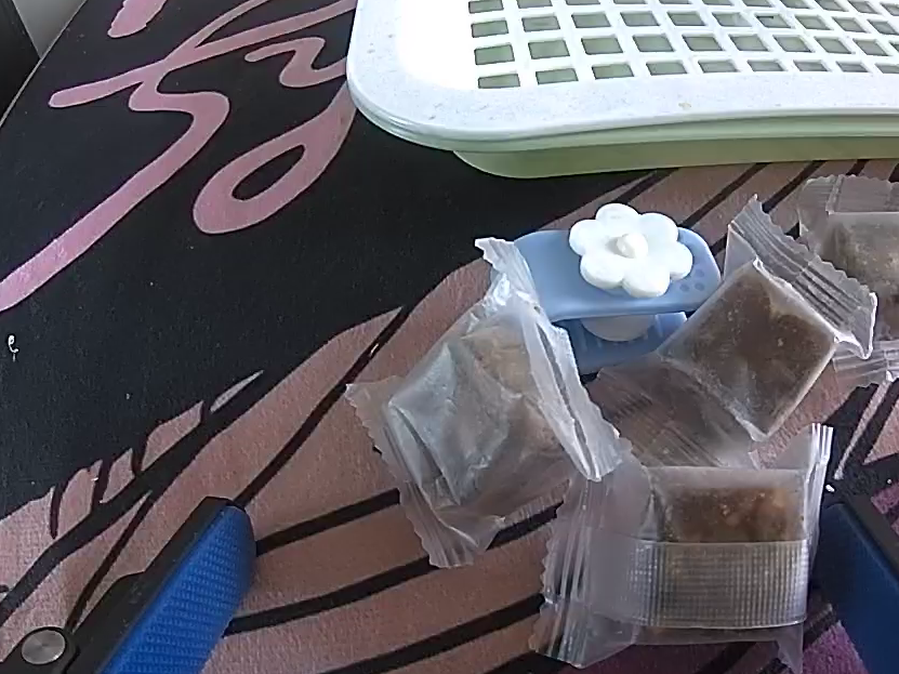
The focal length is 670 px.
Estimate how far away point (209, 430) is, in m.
0.12
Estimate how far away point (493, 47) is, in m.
0.18
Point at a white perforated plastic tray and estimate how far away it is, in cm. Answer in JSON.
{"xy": [571, 0], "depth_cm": 20.1}
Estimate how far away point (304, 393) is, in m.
0.13
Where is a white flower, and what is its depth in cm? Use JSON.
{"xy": [625, 249], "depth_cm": 11.8}
